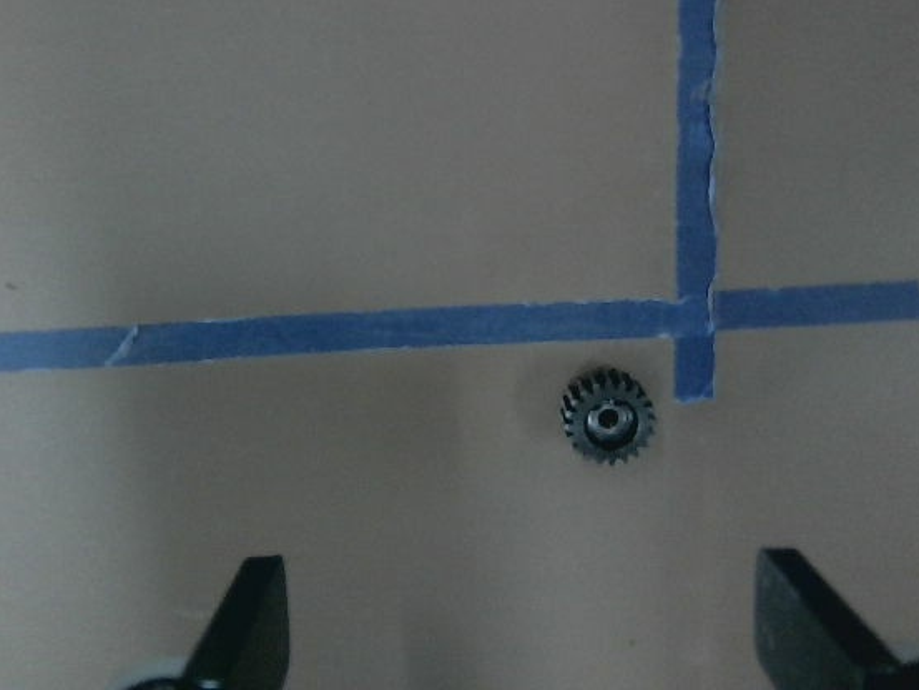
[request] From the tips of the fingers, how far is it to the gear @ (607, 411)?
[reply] ~1.9 inches
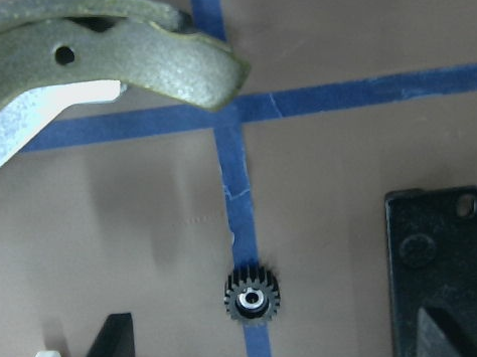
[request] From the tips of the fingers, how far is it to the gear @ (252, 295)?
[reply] ~0.9 inches
